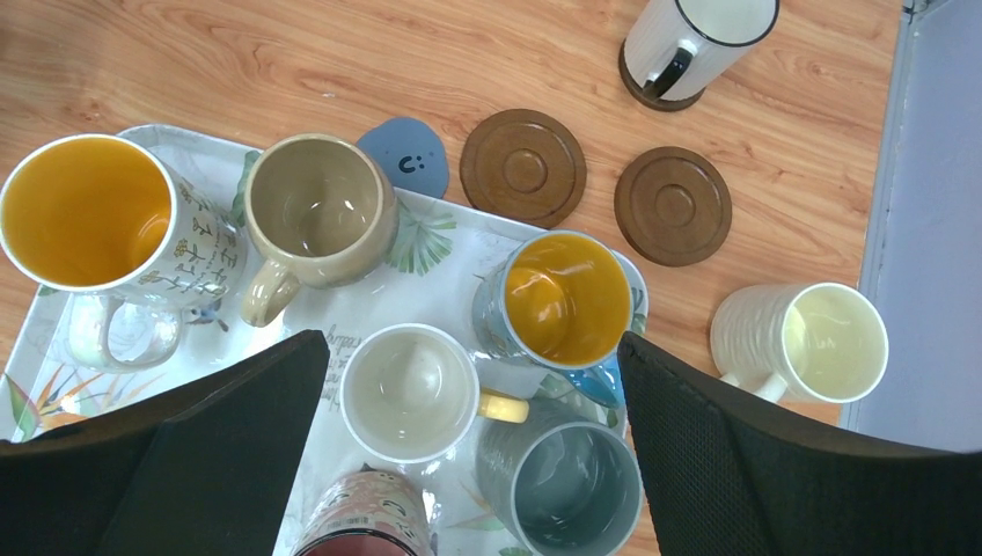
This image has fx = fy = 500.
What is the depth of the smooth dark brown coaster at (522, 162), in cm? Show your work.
Real span ~ 10.9 cm
Edge pixels: (463, 148), (585, 182)
Span in pixels = sqrt((585 - 463)**2 + (182 - 148)**2) = 127 px
Distance from the camera = focal length * real span / span in pixels = 500 * 10.9 / 127 = 42.9 cm
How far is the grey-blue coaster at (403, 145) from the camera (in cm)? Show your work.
Real span ~ 7.8 cm
Edge pixels: (382, 124), (444, 192)
Span in pixels = sqrt((444 - 382)**2 + (192 - 124)**2) = 92 px
Distance from the camera = focal length * real span / span in pixels = 500 * 7.8 / 92 = 42.4 cm
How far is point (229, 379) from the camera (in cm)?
10.2
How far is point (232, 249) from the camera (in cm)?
34.8
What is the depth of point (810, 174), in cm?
48.4
